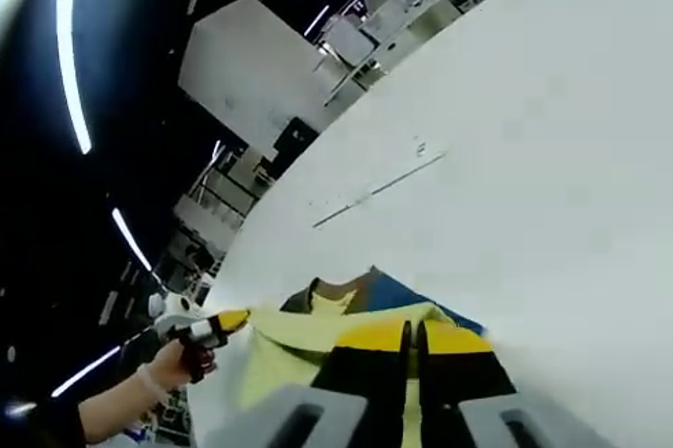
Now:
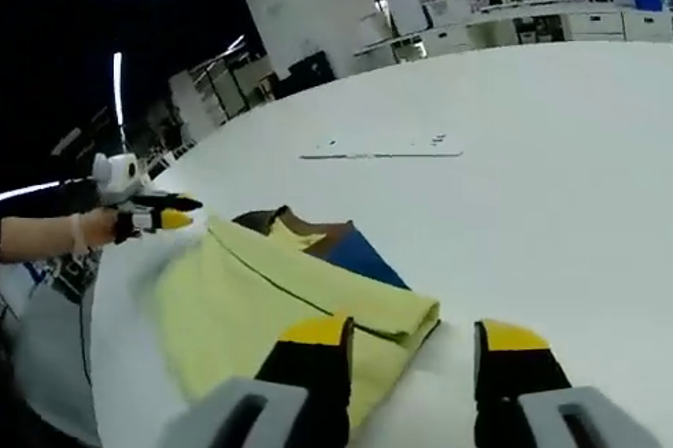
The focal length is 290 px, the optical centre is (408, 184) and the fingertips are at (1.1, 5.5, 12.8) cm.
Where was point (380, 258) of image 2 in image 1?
[408, 289]
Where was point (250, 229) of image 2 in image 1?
[295, 313]
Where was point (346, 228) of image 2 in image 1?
[371, 275]
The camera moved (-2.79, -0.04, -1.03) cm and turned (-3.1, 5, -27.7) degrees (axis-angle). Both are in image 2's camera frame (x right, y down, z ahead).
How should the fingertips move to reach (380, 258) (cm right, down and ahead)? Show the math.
Match in image 1: (408, 289)
Lens distortion: small
With the camera's turn undone = (408, 289) rotated by (3.1, -5, 27.7) degrees = (339, 255)
Disparity in x = 339 − 380 = -41 px
Pixels from centre = 339 − 408 = -69 px
Depth = (focal length × move right − pixels from centre × move ahead) / disparity = (290 × (-2.79) − (-69) × (-1.03)) / (-41) = (-809.1 − 71.07) / (-41) = -880.17 / (-41) = 21.5 cm
Right of the camera ≈ -2.1 cm
Down from the camera ≈ 5.7 cm
Offset = (right, down, depth) − fingertips = (-2.1, 5.7, 21.5) − (1.1, 5.5, 12.8) = (-3.2, 0.2, 8.7) cm
If I closed now, would that point be between the fingertips? no
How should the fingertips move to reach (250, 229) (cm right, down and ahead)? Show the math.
Match in image 1: (295, 313)
Lens distortion: too large to triangulate
Estimated depth ≈ 30.2 cm
Right of the camera ≈ -18.7 cm
Down from the camera ≈ 5.4 cm
Offset = (right, down, depth) − fingertips = (-18.7, 5.4, 30.2) − (1.1, 5.5, 12.8) = (-19.8, -0.1, 17.4) cm
If I closed now, would that point be between the fingertips? no
